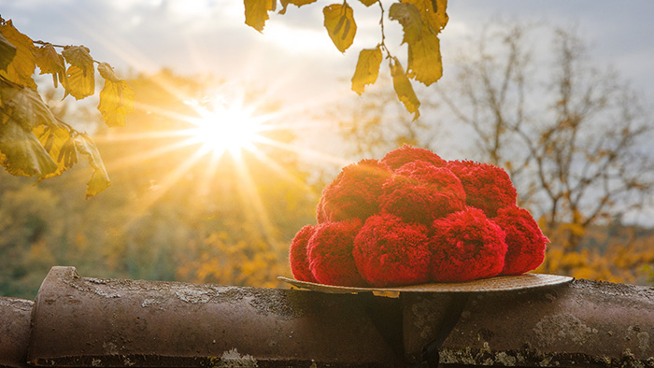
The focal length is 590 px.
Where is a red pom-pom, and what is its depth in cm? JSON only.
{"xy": [422, 193], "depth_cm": 75.1}
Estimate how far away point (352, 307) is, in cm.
76.4
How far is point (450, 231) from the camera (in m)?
0.73
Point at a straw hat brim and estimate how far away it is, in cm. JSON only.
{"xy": [443, 288], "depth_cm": 70.4}
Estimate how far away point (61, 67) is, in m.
0.78
